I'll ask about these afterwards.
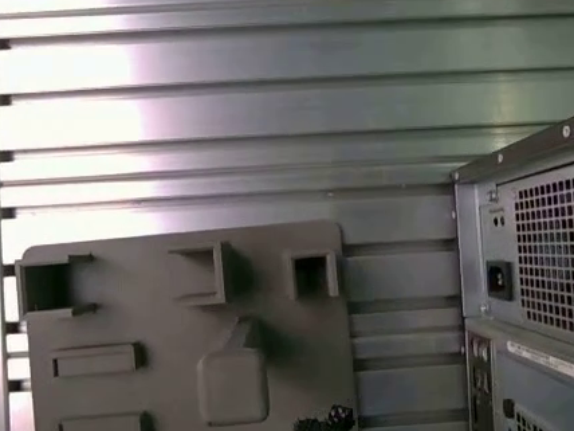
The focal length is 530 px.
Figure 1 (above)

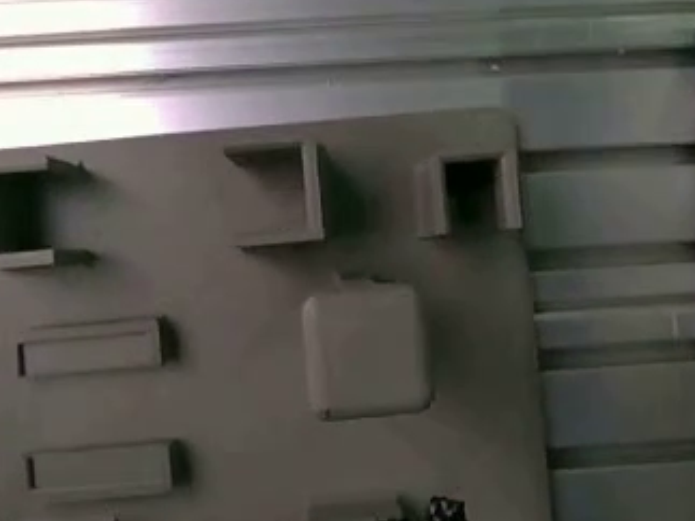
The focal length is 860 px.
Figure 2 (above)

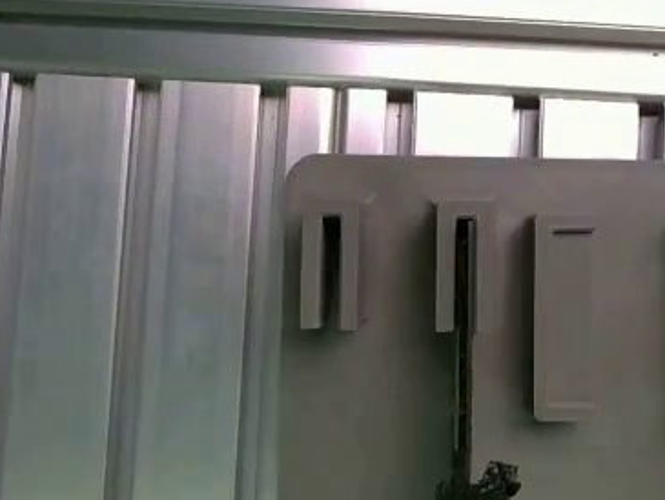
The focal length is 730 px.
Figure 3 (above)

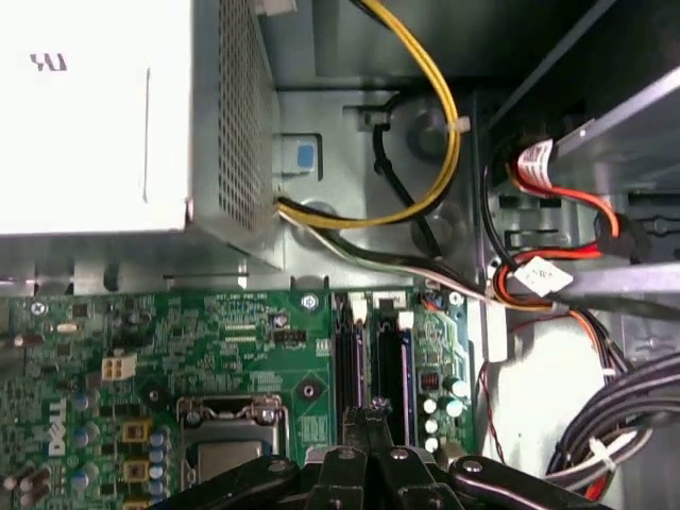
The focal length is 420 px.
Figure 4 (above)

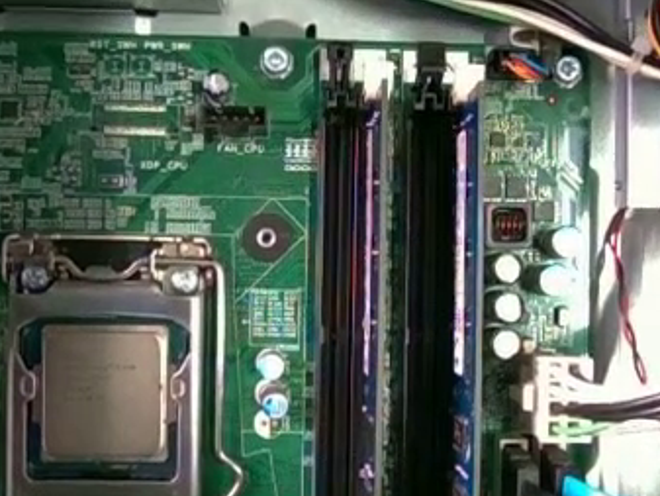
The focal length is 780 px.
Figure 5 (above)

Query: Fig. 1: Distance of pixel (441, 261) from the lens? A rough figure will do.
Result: 37 centimeters or so.
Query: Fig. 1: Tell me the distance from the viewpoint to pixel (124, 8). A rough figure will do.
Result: Approximately 38 centimeters.
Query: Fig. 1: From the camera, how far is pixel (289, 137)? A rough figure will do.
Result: About 37 centimeters.
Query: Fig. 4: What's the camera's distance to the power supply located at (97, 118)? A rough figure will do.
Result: The camera is 7 centimeters from the power supply located at (97, 118).
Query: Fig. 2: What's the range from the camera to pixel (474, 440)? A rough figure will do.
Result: 34 centimeters, roughly.
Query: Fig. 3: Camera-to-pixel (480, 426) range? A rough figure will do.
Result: Maybe 22 centimeters.
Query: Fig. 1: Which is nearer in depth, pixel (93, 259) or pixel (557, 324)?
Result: Pixel (557, 324) is nearer.
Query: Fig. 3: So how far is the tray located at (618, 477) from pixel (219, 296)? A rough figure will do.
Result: About 13 centimeters apart.
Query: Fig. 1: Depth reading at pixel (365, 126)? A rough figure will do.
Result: That's 38 centimeters.
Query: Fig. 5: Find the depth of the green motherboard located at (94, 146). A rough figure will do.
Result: That's 19 centimeters.
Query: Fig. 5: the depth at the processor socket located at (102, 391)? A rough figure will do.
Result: It's roughly 18 centimeters from the lens.
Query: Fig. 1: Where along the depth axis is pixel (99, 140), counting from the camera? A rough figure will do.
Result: Approximately 37 centimeters.
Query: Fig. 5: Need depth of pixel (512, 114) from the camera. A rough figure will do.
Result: It's about 20 centimeters away.
